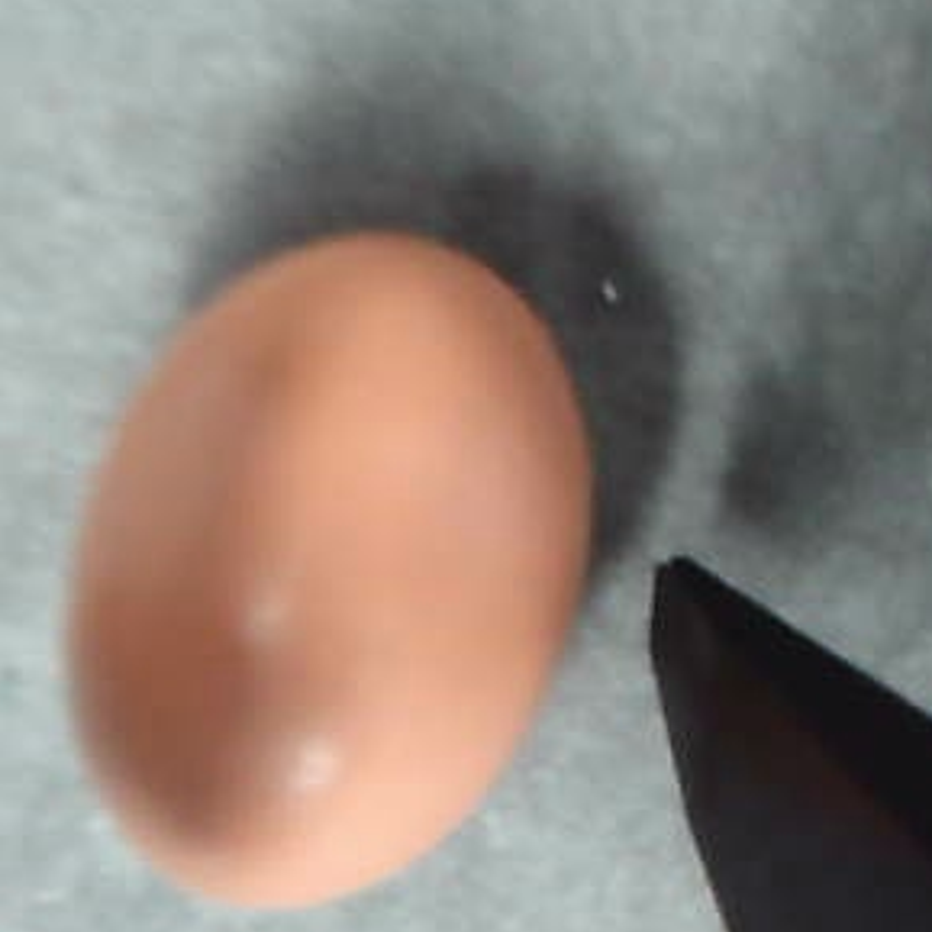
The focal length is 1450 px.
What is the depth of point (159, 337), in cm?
15.5
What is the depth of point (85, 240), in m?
0.158
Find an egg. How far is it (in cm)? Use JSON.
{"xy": [337, 540], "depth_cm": 11.2}
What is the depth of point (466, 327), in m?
0.118
